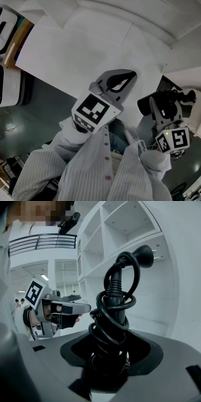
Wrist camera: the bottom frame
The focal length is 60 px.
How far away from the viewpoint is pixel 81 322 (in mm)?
710

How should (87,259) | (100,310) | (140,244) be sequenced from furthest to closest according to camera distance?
(87,259) > (140,244) > (100,310)

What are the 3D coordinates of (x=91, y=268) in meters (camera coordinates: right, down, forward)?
(-0.108, -0.376, 0.671)

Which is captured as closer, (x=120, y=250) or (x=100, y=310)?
(x=100, y=310)

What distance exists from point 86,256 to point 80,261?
3.51 inches

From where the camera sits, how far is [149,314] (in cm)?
36.7

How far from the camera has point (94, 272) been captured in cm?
52.5

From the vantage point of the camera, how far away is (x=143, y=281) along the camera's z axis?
1.198ft

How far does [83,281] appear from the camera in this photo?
2.643ft

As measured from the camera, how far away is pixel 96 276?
2.183 feet

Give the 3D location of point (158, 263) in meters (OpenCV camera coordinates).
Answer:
(0.345, -0.235, 0.245)

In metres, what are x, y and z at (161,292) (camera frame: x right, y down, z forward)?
(0.373, -0.053, 0.272)

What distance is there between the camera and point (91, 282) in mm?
687

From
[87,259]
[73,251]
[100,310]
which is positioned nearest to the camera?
[100,310]

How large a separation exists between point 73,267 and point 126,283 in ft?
9.794

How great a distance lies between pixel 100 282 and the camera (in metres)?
0.746

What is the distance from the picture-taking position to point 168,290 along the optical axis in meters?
0.234

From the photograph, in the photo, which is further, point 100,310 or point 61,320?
point 61,320

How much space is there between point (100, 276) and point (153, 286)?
545mm

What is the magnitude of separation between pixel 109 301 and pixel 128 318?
1.730 feet

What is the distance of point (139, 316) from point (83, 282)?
76.0cm

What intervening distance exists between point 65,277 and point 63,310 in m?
3.973

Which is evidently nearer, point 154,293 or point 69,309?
point 69,309
